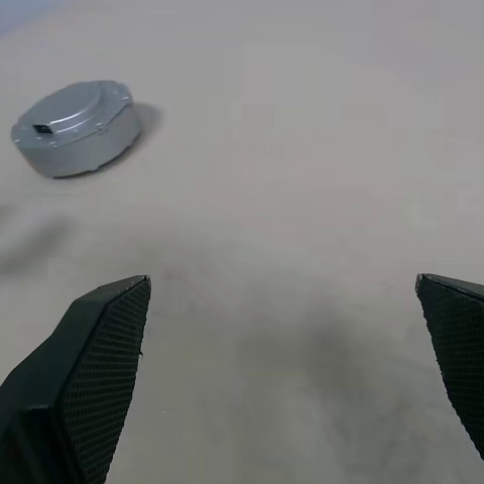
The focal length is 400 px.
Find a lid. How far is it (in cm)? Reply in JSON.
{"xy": [77, 126], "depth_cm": 28.5}
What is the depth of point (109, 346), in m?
0.07
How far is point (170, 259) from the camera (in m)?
0.22
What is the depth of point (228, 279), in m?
0.20
